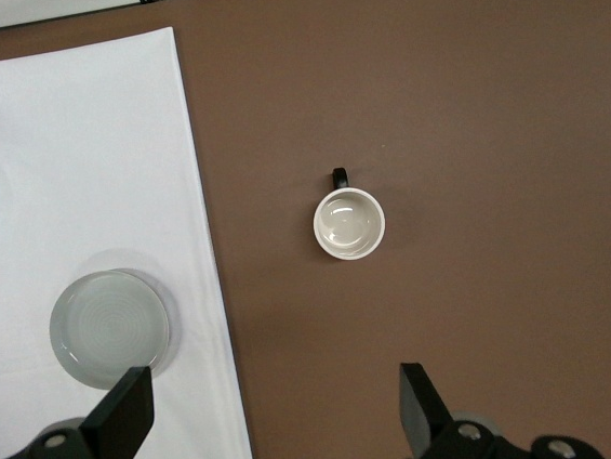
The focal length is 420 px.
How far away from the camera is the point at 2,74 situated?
0.636 meters

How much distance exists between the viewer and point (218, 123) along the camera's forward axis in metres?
0.638

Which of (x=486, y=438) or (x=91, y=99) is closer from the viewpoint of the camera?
(x=486, y=438)

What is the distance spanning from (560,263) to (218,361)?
548 mm

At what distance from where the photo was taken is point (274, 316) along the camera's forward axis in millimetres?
653

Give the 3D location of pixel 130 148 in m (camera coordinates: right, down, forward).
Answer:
(-0.270, -0.124, 0.639)

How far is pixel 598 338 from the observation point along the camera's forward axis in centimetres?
64.4

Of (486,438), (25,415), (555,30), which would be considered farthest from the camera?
(25,415)

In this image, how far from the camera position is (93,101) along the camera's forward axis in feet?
2.087

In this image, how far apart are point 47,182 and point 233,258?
31.4cm

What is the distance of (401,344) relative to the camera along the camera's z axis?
2.135 feet

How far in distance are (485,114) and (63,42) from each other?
656 mm

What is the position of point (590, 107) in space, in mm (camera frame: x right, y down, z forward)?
(433, -185, 626)

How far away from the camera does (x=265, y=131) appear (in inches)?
25.11

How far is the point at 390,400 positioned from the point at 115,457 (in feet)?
1.972

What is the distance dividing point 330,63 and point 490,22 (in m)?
0.250

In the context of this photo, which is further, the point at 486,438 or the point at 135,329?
the point at 135,329

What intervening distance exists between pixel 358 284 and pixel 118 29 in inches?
21.18

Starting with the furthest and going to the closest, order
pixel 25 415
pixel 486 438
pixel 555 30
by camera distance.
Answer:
pixel 25 415 > pixel 555 30 > pixel 486 438

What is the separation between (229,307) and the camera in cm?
65.3

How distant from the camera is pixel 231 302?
0.652m

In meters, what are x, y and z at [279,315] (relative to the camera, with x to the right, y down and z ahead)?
(-0.040, 0.133, 0.652)

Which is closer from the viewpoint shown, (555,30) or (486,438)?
(486,438)
